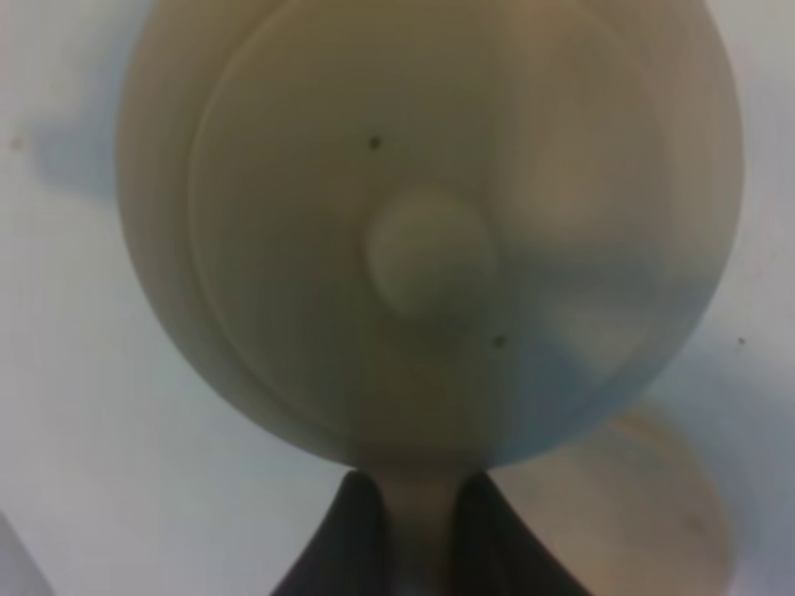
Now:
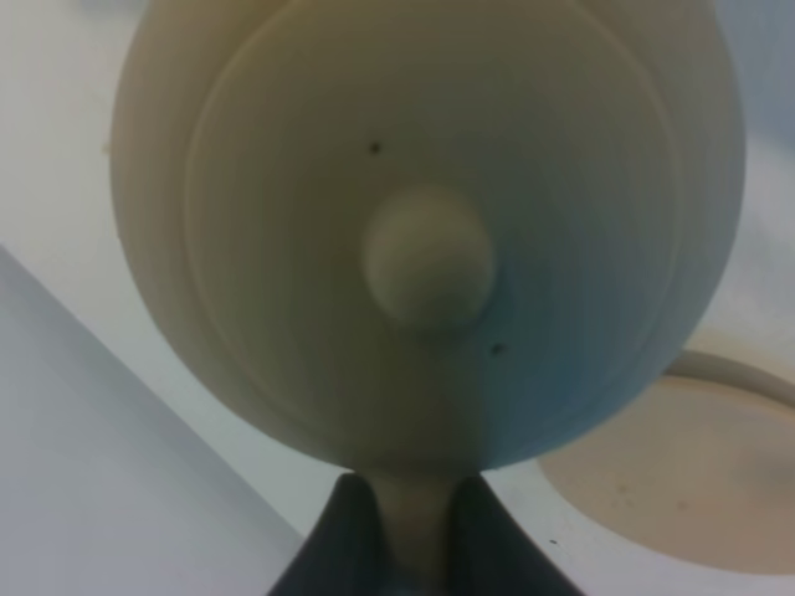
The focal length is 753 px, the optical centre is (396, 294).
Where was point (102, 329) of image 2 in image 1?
out of view
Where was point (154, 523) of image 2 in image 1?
out of view
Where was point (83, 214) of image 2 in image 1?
out of view
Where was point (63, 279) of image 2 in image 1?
out of view
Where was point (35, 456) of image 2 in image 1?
out of view
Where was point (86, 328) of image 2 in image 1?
out of view
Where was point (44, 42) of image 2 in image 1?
out of view
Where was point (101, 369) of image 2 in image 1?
out of view
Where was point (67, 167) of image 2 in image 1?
out of view
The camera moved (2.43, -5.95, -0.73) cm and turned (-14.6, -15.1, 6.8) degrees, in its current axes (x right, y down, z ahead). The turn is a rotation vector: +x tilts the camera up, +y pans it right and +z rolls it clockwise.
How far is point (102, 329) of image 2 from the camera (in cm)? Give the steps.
Match in image 1: out of view, so can't triangulate
Estimated depth ≈ 35.8 cm
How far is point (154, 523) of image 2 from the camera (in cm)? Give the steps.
Match in image 1: out of view, so can't triangulate
Estimated depth ≈ 43.0 cm
